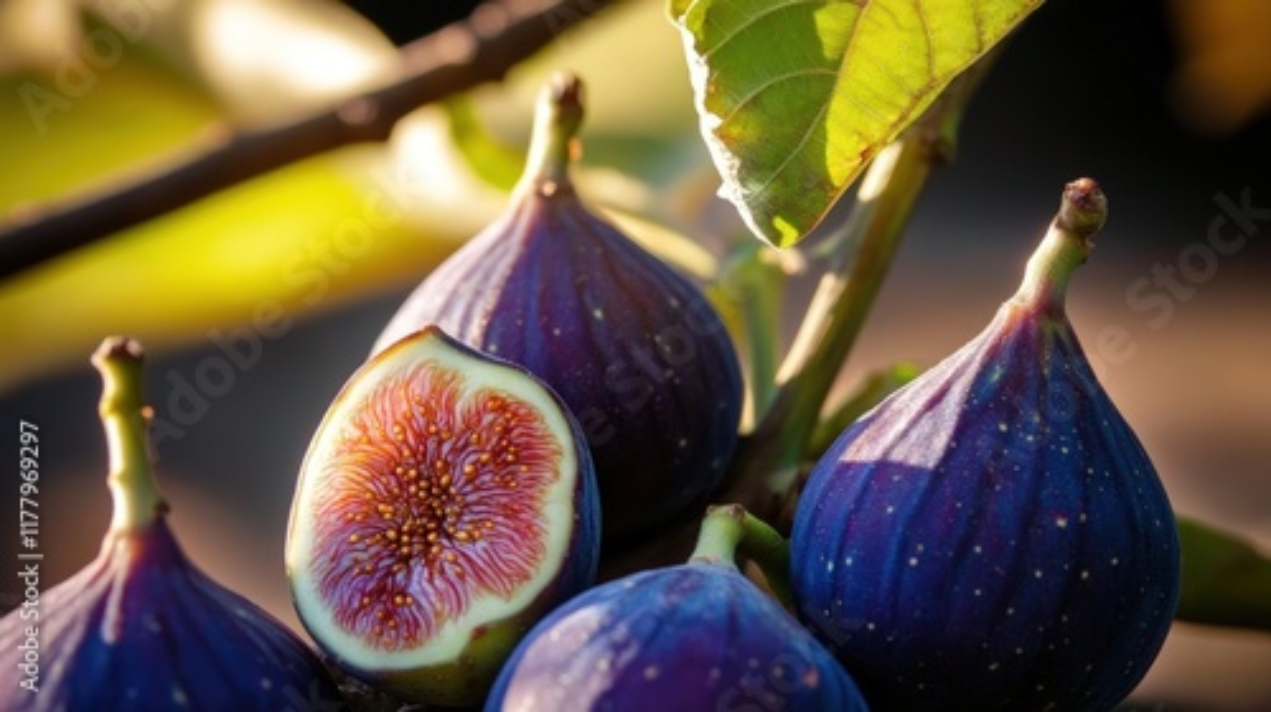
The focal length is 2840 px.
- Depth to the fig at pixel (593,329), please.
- 38.3 cm
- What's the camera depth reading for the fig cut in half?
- 37.4 cm
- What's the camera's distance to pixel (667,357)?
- 38.7 cm
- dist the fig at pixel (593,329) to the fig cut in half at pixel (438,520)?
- 3.4 cm
